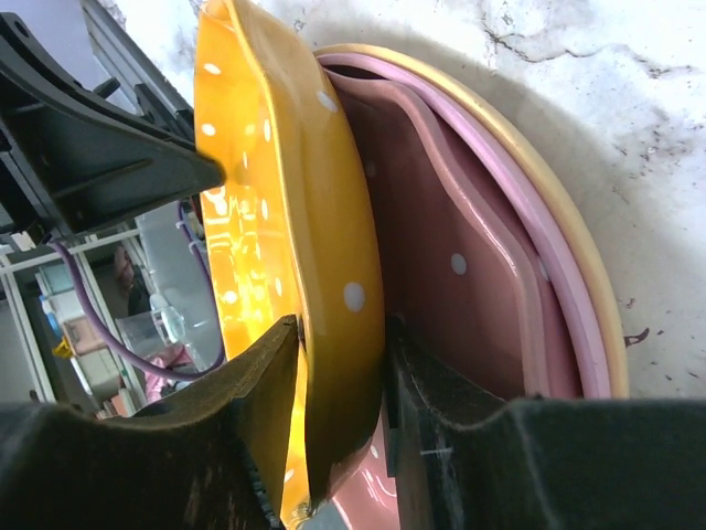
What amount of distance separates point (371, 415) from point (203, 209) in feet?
0.65

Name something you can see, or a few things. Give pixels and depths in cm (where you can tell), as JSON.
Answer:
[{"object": "cream-rimmed plate", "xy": [591, 287], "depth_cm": 9.3}, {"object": "pink plate", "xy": [462, 242]}]

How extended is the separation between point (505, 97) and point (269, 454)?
11.6 cm

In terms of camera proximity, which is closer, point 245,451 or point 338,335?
point 245,451

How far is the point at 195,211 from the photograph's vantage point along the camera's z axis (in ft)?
1.44

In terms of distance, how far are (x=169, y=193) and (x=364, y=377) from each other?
0.18 m

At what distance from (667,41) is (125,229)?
9.483 feet

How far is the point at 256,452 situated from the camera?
0.285ft

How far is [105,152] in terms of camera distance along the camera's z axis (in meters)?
0.21

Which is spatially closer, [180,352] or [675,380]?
[675,380]

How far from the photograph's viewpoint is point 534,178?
0.10 metres

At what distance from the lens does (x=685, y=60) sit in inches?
3.57

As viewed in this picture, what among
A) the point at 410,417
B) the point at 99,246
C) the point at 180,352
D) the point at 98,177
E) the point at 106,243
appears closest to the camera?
the point at 410,417

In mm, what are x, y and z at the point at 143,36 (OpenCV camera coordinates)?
(-188, -205, 378)

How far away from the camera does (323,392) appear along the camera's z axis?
10.2cm

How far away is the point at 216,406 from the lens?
0.07 m

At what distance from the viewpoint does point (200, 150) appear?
9.19 inches

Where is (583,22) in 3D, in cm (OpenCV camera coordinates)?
(5.5, -5.9, 10.3)
